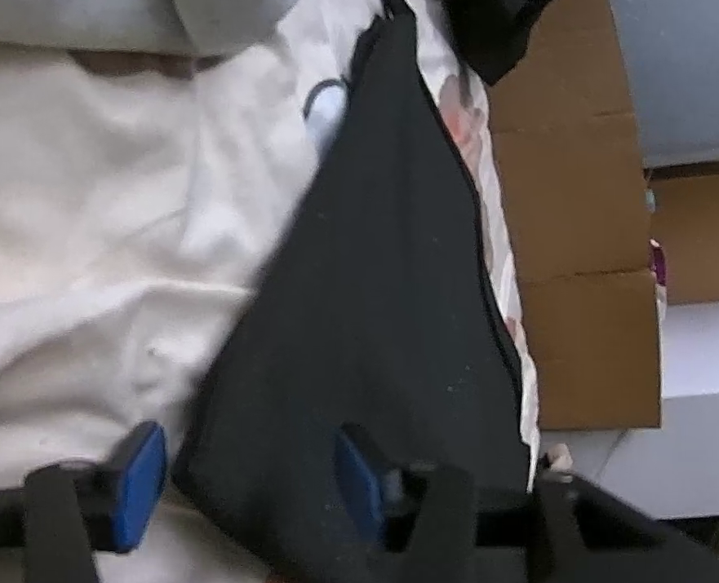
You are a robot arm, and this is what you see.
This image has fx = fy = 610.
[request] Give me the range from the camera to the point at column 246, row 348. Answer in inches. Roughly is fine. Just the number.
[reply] 7
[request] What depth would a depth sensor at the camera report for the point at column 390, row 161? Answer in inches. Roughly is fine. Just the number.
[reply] 11
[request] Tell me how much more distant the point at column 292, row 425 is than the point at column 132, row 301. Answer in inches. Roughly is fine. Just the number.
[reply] 2
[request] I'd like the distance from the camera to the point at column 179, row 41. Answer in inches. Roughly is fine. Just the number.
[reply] 5
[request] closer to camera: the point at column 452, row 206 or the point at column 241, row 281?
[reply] point at column 241, row 281
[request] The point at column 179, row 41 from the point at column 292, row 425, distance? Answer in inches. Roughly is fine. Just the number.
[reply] 5
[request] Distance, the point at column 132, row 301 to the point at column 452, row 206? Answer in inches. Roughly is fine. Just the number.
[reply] 11
